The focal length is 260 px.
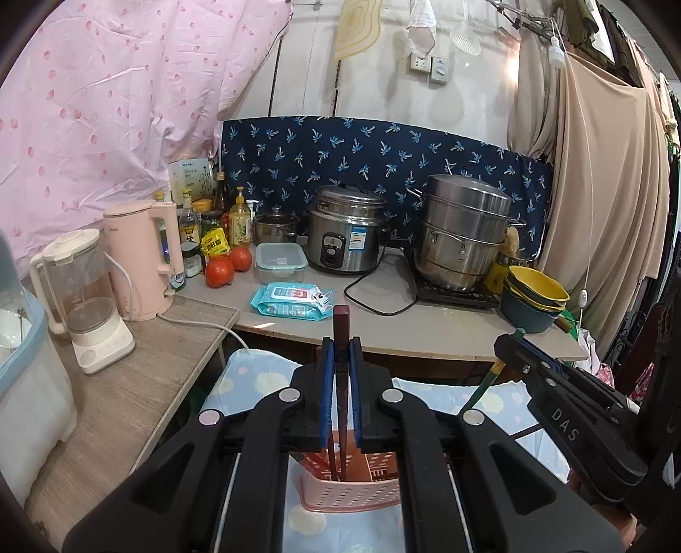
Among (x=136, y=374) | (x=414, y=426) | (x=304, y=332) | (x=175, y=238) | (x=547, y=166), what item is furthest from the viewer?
(x=547, y=166)

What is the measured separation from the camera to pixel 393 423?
6.9cm

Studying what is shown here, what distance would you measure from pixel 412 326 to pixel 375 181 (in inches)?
23.57

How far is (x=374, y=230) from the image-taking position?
79.5 cm

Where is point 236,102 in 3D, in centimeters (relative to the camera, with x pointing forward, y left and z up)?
(91.4, 47.0, 77.7)

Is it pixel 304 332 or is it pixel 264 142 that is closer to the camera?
pixel 304 332

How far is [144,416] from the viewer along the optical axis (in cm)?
26.5

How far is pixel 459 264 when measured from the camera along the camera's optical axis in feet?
2.238

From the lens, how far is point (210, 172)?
37.45 inches

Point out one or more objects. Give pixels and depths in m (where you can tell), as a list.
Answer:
- beige countertop (426, 332): 0.615 m
- blue wet-wipe packet (292, 301): 0.595 m
- white blender (81, 298)
- clear lidded food box (281, 262)
- dark red-brown chopstick (341, 332)
- pink perforated plastic utensil basket (353, 494): 0.200 m

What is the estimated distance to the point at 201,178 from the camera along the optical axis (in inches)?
34.90

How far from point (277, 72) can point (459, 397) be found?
52.50 inches

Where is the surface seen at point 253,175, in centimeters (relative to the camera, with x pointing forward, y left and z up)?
(101.9, 37.8, 42.8)

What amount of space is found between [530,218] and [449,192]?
529 millimetres

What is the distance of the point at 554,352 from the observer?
0.556 meters

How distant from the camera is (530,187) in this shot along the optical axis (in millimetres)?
833

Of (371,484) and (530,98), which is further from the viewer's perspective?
(530,98)
